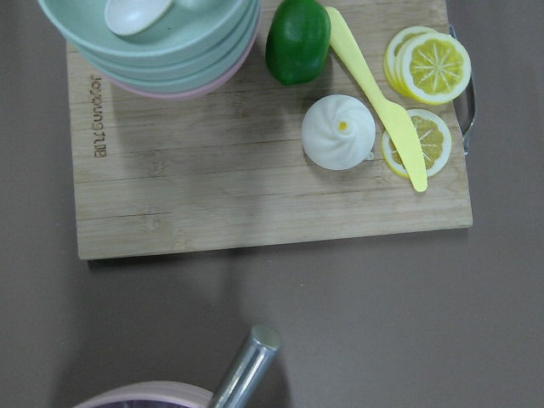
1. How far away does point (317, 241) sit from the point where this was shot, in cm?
Approximately 34.1 cm
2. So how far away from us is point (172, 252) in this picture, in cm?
Approximately 32.5 cm
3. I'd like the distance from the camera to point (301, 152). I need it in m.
Approximately 0.330 m
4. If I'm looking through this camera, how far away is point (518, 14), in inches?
Approximately 13.9 in
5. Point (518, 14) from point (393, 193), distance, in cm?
Approximately 20.4 cm
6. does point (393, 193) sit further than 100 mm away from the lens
Yes
